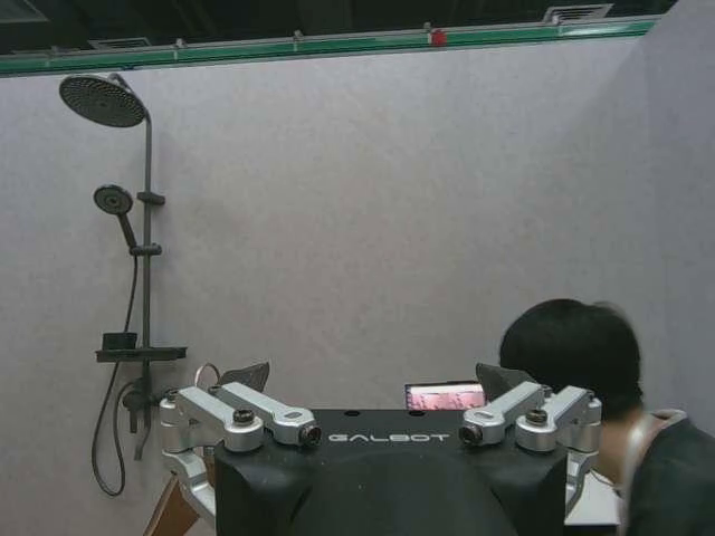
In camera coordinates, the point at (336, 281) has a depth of 156.7 cm.
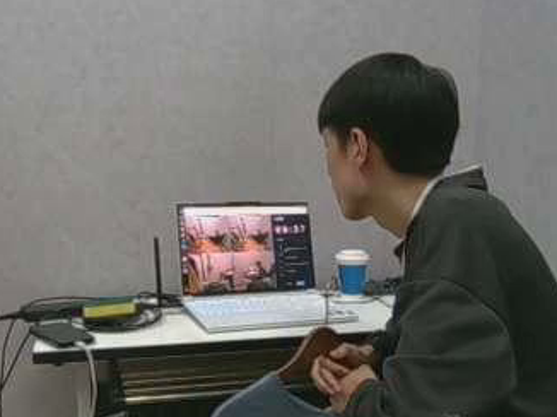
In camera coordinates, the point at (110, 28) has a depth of 173.9 cm.
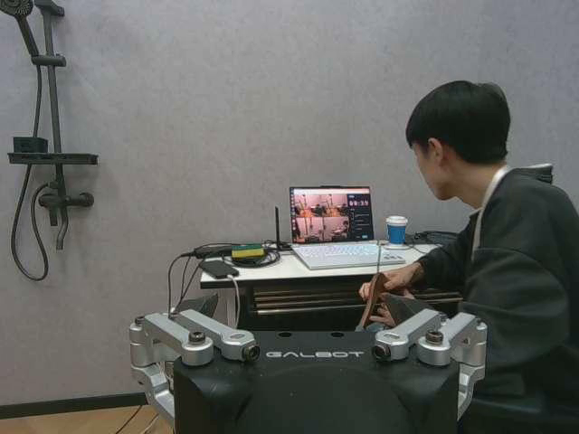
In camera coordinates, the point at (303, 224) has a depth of 139.0 cm.
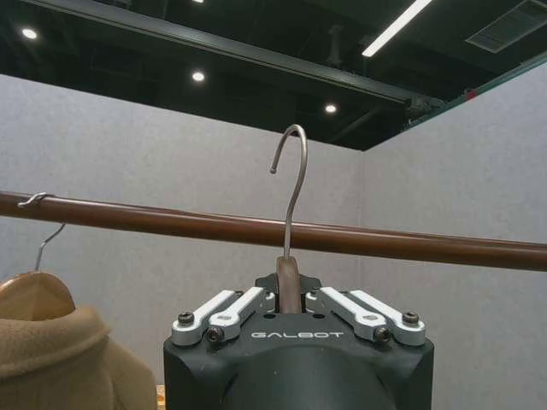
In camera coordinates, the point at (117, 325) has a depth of 175.3 cm.
